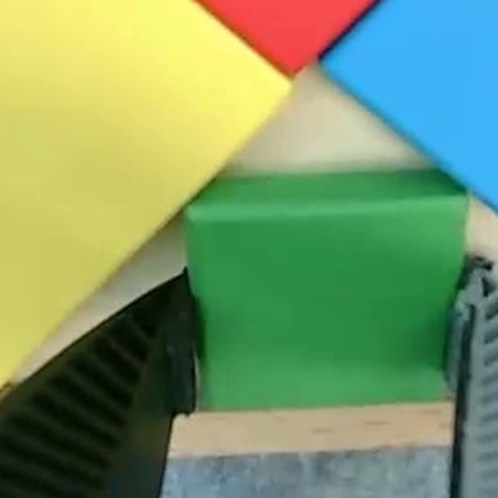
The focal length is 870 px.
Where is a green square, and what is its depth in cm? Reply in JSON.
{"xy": [323, 275], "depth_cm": 10.9}
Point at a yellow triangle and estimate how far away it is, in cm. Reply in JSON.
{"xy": [56, 97], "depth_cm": 9.6}
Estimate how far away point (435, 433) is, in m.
0.126
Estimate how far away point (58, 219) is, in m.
0.104
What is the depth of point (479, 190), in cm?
10.3
